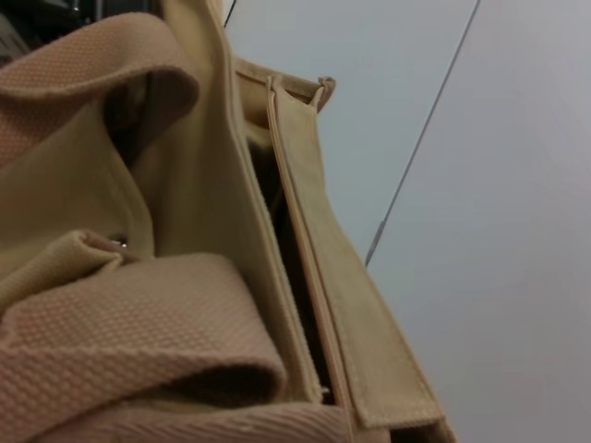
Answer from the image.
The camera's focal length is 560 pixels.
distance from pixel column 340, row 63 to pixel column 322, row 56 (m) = 0.033
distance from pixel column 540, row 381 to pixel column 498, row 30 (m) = 0.344
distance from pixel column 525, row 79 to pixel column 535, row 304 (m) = 0.216
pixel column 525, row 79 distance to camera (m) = 0.549
